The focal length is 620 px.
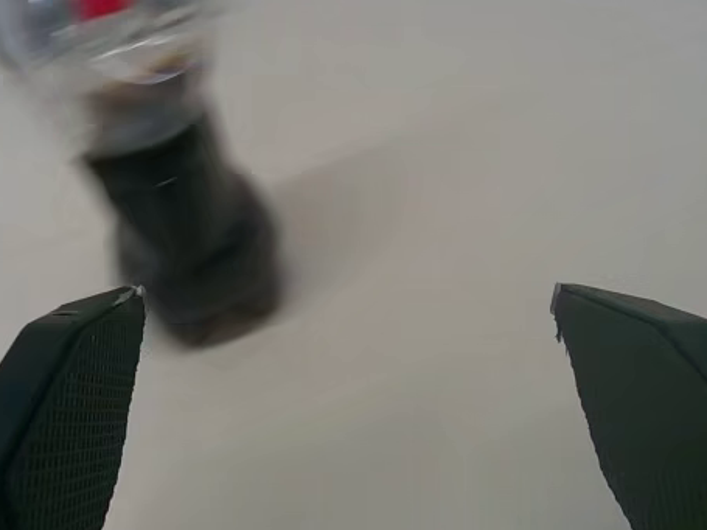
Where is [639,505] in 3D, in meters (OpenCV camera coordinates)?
(0.036, 0.031, 0.081)

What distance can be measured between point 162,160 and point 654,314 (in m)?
0.121

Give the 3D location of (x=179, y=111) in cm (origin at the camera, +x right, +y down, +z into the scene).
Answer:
(-4.4, -3.9, 15.2)

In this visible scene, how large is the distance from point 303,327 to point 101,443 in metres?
0.120

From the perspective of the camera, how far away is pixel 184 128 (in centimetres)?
15.6

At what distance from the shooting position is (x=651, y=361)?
7.9 centimetres

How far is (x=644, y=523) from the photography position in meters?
0.080

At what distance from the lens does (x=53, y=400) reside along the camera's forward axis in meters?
0.064

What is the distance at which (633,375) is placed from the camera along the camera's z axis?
0.267ft

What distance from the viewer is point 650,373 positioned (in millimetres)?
79

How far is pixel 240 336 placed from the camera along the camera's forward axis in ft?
0.642

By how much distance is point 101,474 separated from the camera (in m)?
0.076

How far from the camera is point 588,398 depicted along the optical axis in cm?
9.5

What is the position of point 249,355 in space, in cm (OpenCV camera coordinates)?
(-3.2, 2.8, 18.7)
